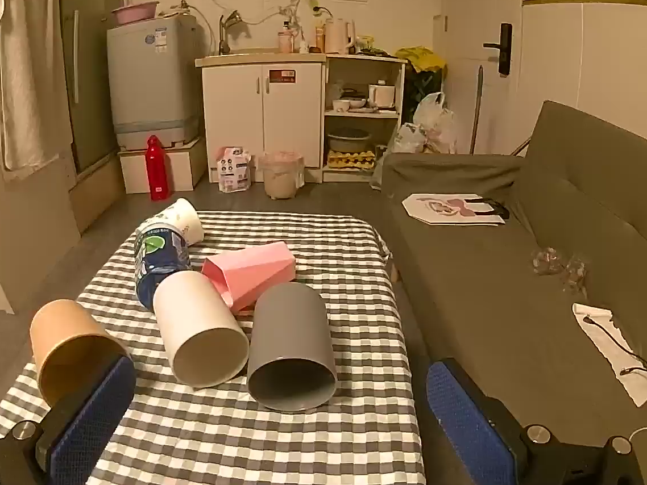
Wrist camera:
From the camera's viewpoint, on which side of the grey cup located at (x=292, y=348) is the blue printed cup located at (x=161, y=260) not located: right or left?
right
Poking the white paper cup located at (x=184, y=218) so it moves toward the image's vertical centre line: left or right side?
left
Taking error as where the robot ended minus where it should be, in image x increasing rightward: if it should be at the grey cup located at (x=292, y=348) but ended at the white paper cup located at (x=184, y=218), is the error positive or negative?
negative
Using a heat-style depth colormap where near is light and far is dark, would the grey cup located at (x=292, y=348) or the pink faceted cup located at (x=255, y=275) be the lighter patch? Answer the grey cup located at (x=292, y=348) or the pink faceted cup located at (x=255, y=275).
the grey cup
